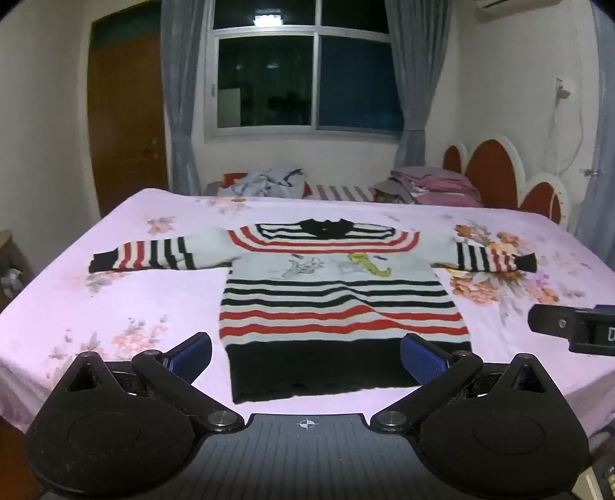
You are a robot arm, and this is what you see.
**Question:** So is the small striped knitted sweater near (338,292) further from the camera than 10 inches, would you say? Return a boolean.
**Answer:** True

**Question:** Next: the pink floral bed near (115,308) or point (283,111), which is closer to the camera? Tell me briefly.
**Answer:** The pink floral bed near (115,308), it seems.

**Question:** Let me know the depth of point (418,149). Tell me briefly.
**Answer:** The depth is 83.2 inches.

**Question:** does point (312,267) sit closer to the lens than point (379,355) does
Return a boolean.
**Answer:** False

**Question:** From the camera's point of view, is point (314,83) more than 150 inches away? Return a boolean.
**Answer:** False

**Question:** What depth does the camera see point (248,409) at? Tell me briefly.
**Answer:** I'd say 12.0 inches.

